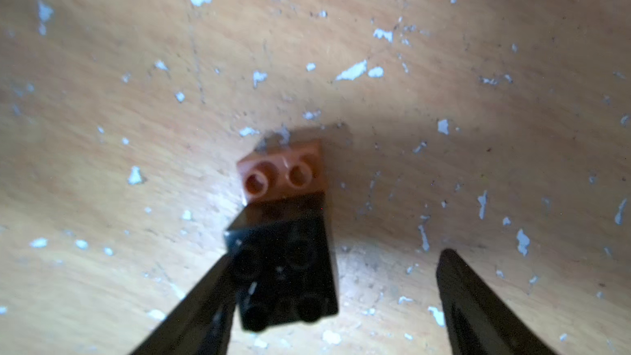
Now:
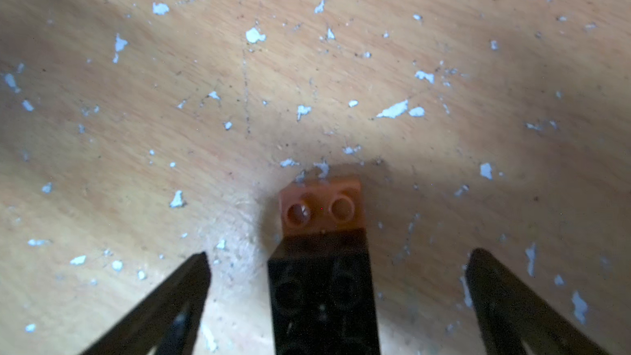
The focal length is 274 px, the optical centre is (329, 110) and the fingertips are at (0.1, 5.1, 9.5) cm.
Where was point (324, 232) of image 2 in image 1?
[284, 197]
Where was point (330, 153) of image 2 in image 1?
[290, 119]
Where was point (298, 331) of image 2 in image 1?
[257, 292]
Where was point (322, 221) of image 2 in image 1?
[280, 188]
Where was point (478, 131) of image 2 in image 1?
[436, 88]
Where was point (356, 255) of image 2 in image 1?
[311, 220]
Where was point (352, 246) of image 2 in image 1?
[311, 210]
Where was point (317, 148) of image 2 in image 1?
[276, 115]
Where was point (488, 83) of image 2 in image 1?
[447, 40]
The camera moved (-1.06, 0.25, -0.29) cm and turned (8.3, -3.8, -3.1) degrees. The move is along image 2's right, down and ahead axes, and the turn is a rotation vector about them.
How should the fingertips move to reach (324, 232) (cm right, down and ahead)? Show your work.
Same point in image 1: (284, 197)
Lens distortion: small
Without the rotation = (284, 197) rotated by (-8.3, 3.8, 3.1) degrees = (294, 240)
Disparity in x = 294 - 324 = -30 px
Pixels from centre = 294 - 329 = -35 px
Depth = (focal length · move right - pixels from centre · move ahead) / disparity = (274 · (-1.06) - (-35) · (-0.29)) / (-30) = (-290.44 - 10.15) / (-30) = -300.59 / (-30) = 10.0 cm
Right of the camera ≈ -0.2 cm
Down from the camera ≈ 4.1 cm
From the fingertips = (right, down, depth) - fingertips = (-0.2, 4.1, 10.0) - (0.1, 5.1, 9.5) = (-0.3, -1.0, 0.5) cm
Between the fingers? maybe
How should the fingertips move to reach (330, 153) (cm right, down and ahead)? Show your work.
Same point in image 1: (290, 119)
Lens distortion: small
Without the rotation = (290, 119) rotated by (-8.3, 3.8, 3.1) degrees = (306, 157)
Disparity in x = 306 - 330 = -24 px
Pixels from centre = 306 - 329 = -23 px
Depth = (focal length · move right - pixels from centre · move ahead) / disparity = (274 · (-1.06) - (-23) · (-0.29)) / (-24) = (-290.44 - 6.67) / (-24) = -297.11 / (-24) = 12.4 cm
Right of the camera ≈ 0.0 cm
Down from the camera ≈ 1.8 cm
From the fingertips = (right, down, depth) - fingertips = (0.0, 1.8, 12.4) - (0.1, 5.1, 9.5) = (-0.1, -3.3, 2.9) cm
Between the fingers? no
